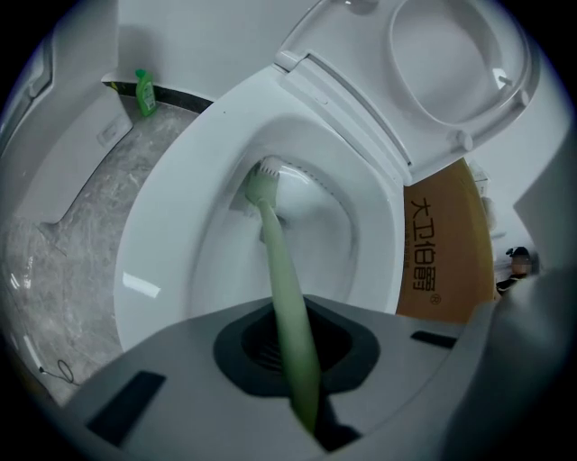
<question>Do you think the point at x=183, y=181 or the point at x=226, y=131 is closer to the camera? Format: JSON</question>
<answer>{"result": "point at x=183, y=181"}</answer>
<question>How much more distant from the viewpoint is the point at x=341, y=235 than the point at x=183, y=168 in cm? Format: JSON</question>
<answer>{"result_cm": 26.6}</answer>
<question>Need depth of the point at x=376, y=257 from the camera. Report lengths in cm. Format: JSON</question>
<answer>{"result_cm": 23.0}</answer>
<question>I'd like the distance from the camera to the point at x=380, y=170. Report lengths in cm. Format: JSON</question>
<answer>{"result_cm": 21.9}</answer>
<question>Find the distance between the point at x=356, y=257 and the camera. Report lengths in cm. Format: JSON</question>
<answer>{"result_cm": 27.8}</answer>
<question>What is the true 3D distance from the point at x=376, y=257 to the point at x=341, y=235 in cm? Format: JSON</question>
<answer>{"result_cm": 12.3}</answer>
